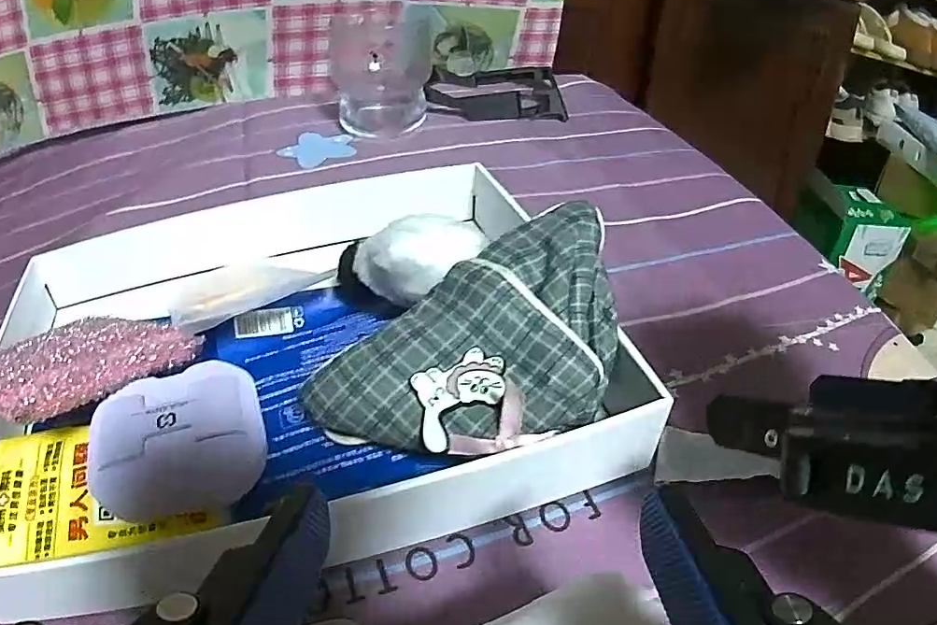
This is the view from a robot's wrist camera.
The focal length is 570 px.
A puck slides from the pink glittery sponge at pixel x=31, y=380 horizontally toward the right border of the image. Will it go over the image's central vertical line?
yes
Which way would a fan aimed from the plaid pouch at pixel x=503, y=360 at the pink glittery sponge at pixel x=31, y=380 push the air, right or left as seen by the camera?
left
